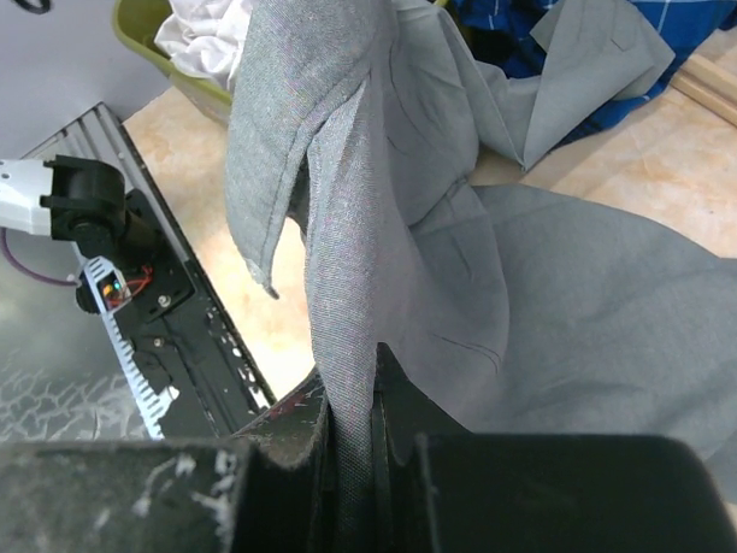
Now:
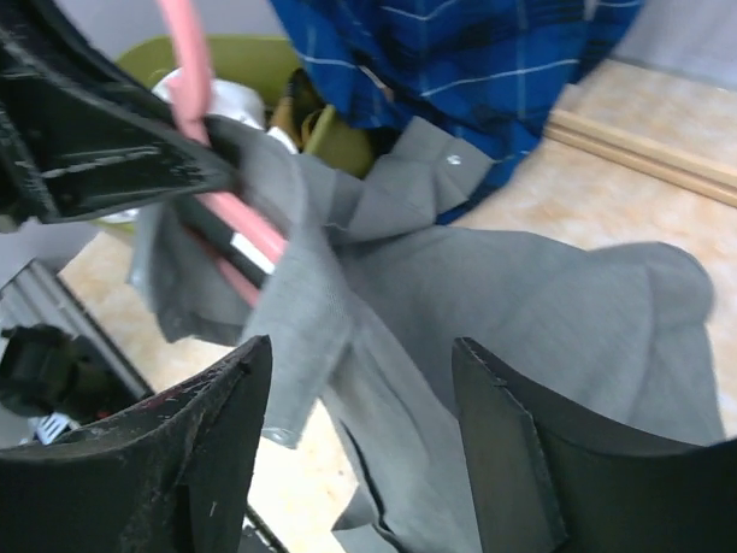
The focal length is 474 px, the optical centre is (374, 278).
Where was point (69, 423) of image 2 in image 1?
[113, 270]
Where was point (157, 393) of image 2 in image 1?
[199, 261]
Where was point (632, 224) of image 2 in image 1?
out of view
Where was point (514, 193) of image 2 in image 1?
[616, 141]
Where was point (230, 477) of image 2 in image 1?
on the gripper
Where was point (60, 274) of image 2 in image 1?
[124, 123]
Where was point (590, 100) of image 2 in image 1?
[735, 52]
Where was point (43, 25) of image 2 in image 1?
moved
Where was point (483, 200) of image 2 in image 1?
[578, 141]
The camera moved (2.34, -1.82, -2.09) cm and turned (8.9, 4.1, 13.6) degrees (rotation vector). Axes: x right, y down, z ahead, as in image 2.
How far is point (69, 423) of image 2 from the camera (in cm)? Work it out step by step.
Match in image 1: (113, 270)
Lens distortion: small
With the camera's turn undone = (113, 270) rotated by (-8.9, -4.1, -13.6) degrees = (76, 415)
Shift in y = 415 - 423 = -8 px, too small to triangulate
Depth by eye ≈ 58.7 cm
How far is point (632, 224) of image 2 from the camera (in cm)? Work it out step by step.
Match in image 1: out of view, so can't triangulate
Depth by eye ≈ 51.0 cm
